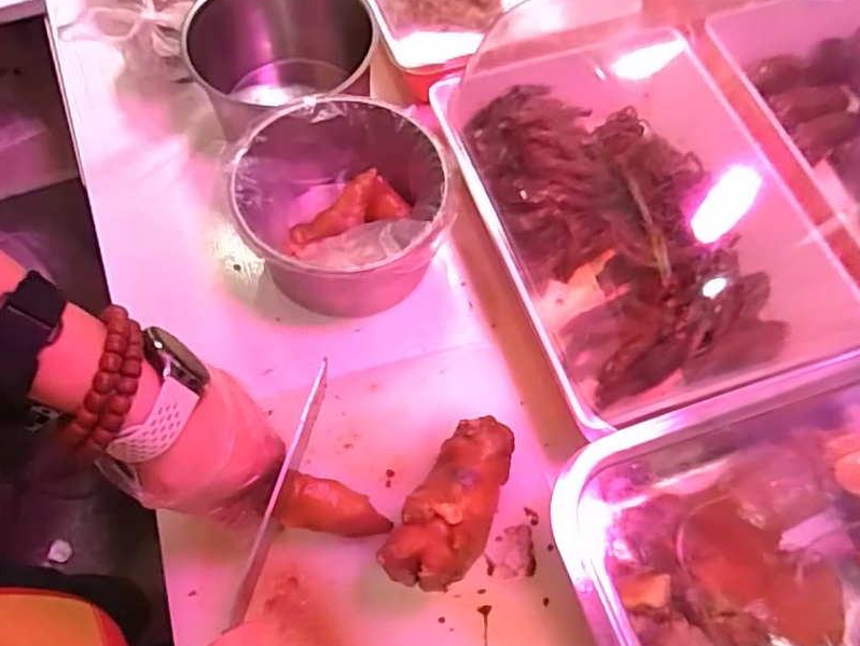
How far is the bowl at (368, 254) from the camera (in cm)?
53.9
